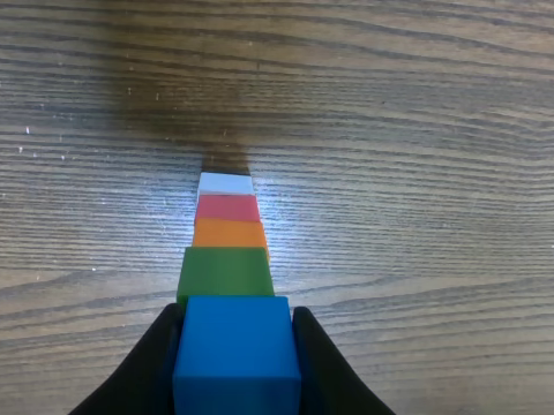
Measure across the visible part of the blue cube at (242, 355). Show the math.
True size ≈ 2.4 cm
Edges: (178, 355), (296, 355)
Size in pixels = 296 - 178 = 118 px
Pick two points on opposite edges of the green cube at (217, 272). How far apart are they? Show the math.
True size ≈ 2.6 cm
Edges: (180, 277), (268, 267)
Size in pixels = √((268 - 180)² + (277 - 267)²) = 89 px
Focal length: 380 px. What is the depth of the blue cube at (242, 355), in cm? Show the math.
Depth = focal length · true size / size in pixels = 380 · 2.4 / 118 = 7.7 cm
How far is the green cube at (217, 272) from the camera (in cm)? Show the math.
Depth = focal length · true size / size in pixels = 380 · 2.6 / 89 = 11.1 cm
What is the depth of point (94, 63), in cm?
17.2
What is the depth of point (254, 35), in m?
0.170
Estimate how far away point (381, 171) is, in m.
0.195
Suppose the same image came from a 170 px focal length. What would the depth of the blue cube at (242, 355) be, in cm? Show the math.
Depth = focal length · true size / size in pixels = 170 · 2.4 / 118 = 3.5 cm
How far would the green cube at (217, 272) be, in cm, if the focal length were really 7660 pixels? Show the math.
Depth = focal length · true size / size in pixels = 7660 · 2.6 / 89 = 223.8 cm
